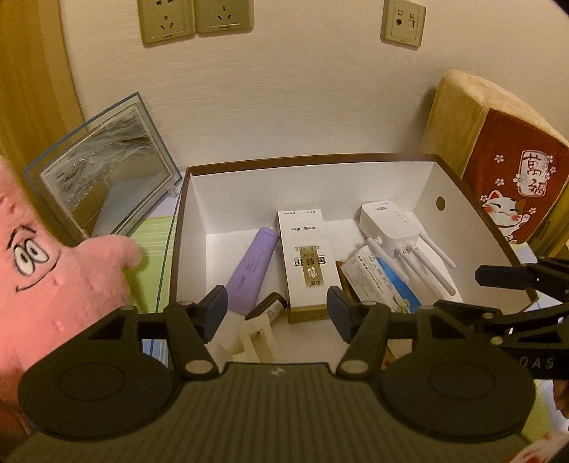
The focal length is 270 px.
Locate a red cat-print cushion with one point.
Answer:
(512,185)

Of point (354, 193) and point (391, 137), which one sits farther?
point (391, 137)

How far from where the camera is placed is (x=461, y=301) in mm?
287

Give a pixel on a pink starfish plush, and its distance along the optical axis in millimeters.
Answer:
(53,277), 156 millimeters

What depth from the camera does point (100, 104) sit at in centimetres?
33.7

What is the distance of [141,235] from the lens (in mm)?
361

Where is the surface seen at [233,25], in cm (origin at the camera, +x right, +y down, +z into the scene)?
(-6.3, -29.0, 29.8)

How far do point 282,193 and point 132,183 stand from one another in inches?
8.93

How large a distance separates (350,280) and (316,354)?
89mm

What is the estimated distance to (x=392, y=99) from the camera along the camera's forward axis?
424 millimetres

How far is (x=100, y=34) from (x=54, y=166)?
218mm

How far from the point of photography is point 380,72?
0.382 metres

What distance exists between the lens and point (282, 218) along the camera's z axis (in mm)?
338

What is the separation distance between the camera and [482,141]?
0.837 feet

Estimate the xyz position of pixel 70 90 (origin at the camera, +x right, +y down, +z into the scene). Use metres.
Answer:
(-0.331, -0.218, 0.284)

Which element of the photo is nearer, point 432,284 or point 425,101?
point 432,284

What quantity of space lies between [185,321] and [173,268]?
0.412ft

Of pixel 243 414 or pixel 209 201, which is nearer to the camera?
pixel 243 414

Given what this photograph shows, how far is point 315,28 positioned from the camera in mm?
320

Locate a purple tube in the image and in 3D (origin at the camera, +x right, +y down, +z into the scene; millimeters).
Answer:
(252, 271), at (-29, 53, 306)
